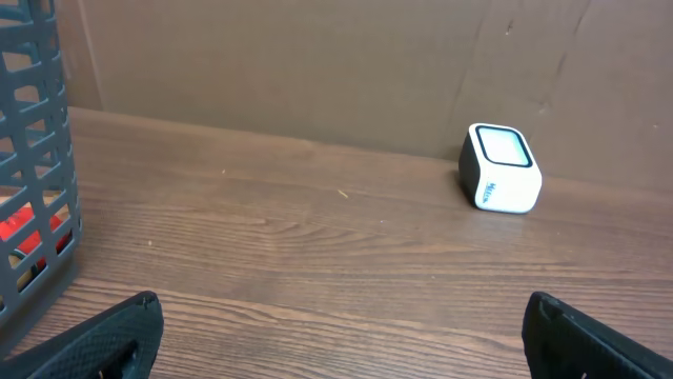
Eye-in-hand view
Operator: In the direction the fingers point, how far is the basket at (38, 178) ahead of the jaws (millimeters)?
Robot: 121 mm.
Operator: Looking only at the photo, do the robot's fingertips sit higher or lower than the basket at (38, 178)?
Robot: Lower.
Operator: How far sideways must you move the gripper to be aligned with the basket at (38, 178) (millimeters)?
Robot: Left: 186 mm.
